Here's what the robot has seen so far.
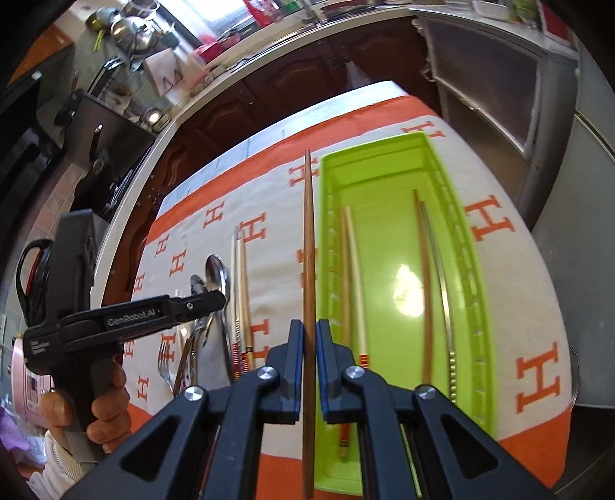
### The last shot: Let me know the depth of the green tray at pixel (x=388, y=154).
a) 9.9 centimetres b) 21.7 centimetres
b

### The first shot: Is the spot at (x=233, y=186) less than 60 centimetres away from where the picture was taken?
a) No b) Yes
b

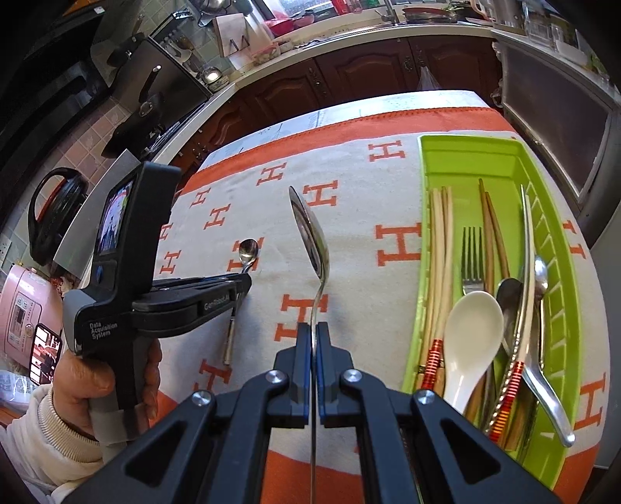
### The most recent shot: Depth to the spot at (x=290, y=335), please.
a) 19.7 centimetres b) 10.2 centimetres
a

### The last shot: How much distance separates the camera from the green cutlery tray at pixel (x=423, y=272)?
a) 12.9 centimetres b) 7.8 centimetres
a

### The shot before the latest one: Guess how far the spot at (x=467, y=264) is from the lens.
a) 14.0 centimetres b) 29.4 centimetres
a

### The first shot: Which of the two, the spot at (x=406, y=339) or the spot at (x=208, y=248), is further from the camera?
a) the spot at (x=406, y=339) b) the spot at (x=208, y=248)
b

